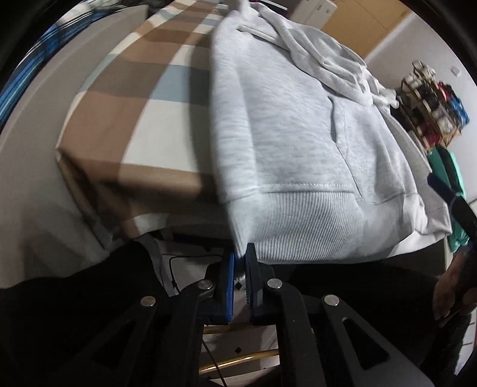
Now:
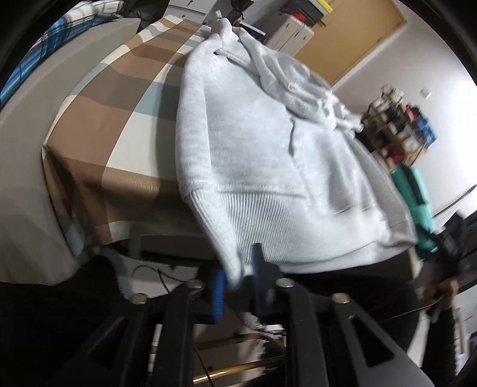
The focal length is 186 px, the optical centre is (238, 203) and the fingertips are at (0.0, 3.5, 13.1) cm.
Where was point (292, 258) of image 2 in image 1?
[339, 256]
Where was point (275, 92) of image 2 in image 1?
[309, 68]
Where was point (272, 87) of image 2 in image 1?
[305, 63]
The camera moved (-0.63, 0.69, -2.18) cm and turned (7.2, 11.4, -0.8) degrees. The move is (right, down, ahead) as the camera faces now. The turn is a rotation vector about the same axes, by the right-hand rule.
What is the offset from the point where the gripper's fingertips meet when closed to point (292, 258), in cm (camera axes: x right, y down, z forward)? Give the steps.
In image 1: (339, 256)
Lens distortion: large, but it mostly cancels out here
With the camera's turn undone = (339, 256) rotated by (-7.2, -11.4, 0.8) degrees = (298, 278)
Shift in y = 278 - 258 = 20 px
Pixels from centre = 278 - 203 = 75 px
Depth = (focal length * move down - pixels from centre * move ahead) / shift = (186 * 0.69 - 75 * (-2.18)) / 20 = (128.34 - (-163.5)) / 20 = 291.84 / 20 = 14.6 cm
Right of the camera ≈ 4.5 cm
Down from the camera ≈ 4.6 cm
From the fingertips = (right, down, depth) - fingertips = (4.5, 4.6, 14.6) - (0.0, 3.5, 13.1) = (4.5, 1.1, 1.5) cm
Between the fingers? maybe
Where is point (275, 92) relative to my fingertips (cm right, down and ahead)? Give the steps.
In image 1: (309, 68)
Lens distortion: too large to triangulate
Depth by eye ≈ 24.4 cm
Right of the camera ≈ 5.8 cm
Down from the camera ≈ -17.1 cm
From the fingertips = (right, down, depth) - fingertips = (5.8, -17.1, 24.4) - (0.0, 3.5, 13.1) = (5.8, -20.6, 11.3) cm
Between the fingers? no
